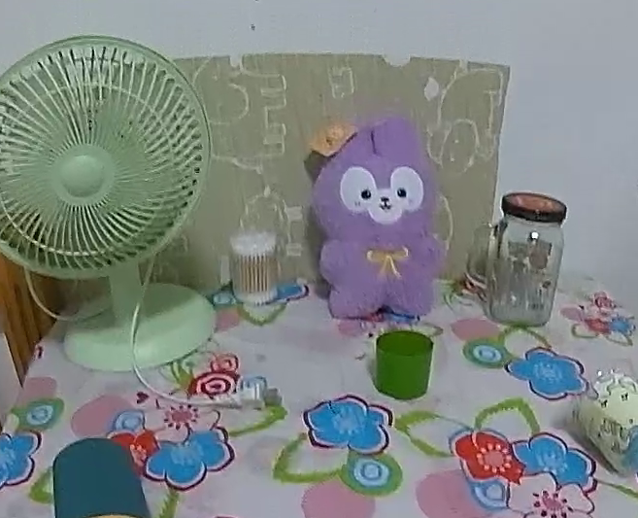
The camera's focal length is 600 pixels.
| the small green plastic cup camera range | 51.4 cm |
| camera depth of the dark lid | 61.3 cm |
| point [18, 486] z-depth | 42.2 cm |
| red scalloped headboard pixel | not in view |
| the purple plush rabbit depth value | 64.3 cm |
